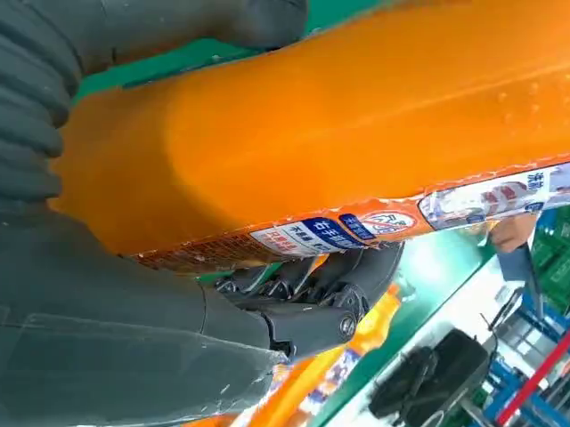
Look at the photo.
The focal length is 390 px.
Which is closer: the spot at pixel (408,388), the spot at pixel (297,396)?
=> Closer: the spot at pixel (297,396)
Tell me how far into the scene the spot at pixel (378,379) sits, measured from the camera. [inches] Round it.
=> About 31 in.
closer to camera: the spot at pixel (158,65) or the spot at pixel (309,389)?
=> The spot at pixel (158,65) is the nearer one.
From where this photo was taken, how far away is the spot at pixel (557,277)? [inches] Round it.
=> About 90 in from the camera.
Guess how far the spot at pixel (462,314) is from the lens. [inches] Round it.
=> Its depth is about 36 in.
